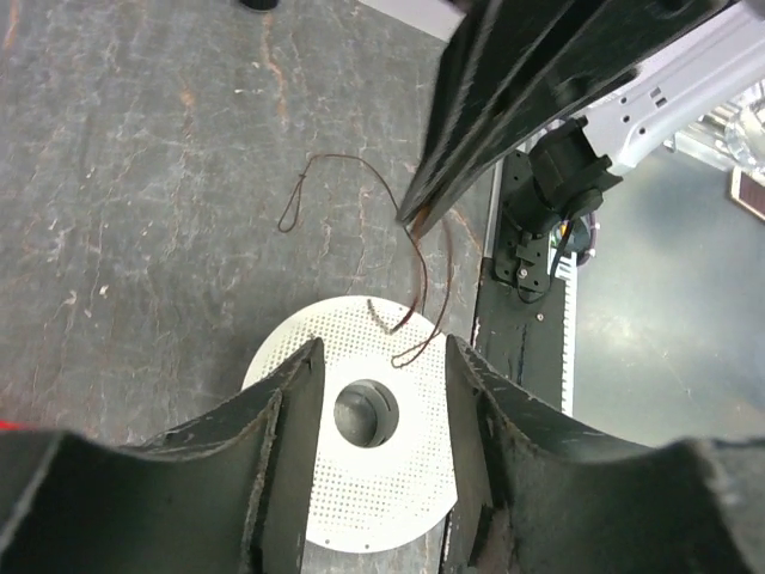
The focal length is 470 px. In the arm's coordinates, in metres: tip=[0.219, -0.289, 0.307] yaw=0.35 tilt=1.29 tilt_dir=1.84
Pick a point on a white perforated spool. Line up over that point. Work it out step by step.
White perforated spool: at (378, 496)
Going straight down, the gripper lands at: (292, 441)
Error right in the picture ≈ 0.061 m
Error up in the picture ≈ -0.045 m
Picture right, in the arm's axes = (cos(yaw), sin(yaw)) = (cos(0.35), sin(0.35)) = (0.939, 0.343)
Picture up, in the arm's axes = (-sin(yaw), cos(yaw)) = (-0.343, 0.939)
Move = error right × picture right + error up × picture up = 0.061 × (0.939, 0.343) + (-0.045) × (-0.343, 0.939) = (0.073, -0.021) m
New position = tip + move = (0.219, -0.289) + (0.073, -0.021) = (0.292, -0.310) m
Length of the move = √(0.073² + (-0.021)²) = 0.076 m
Lined up before the move (within 0.02 m)? 0.076 ≥ 0.02, so no
